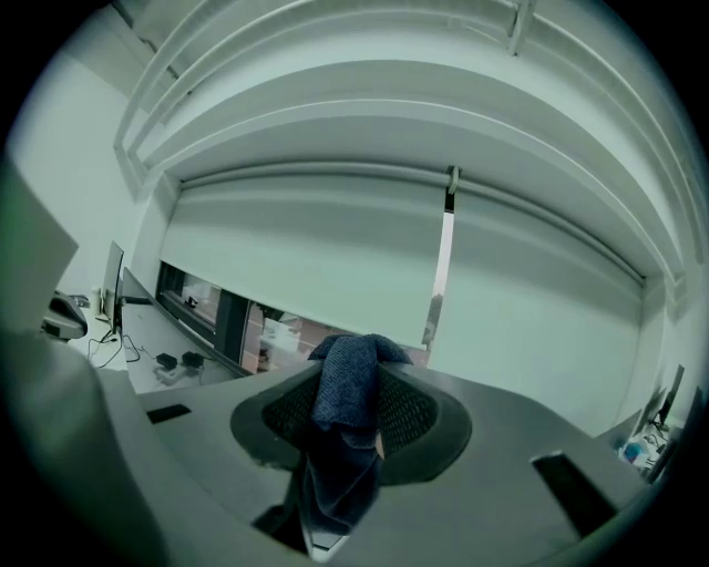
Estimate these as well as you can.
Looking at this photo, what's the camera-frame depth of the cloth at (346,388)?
About 8.6 cm
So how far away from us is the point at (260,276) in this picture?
About 60.9 cm
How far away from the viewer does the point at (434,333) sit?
About 47.5 cm
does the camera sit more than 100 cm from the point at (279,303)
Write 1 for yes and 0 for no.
0
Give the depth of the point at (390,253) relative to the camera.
About 53.2 cm
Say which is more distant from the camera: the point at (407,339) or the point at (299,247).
The point at (299,247)
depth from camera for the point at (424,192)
About 53.6 cm
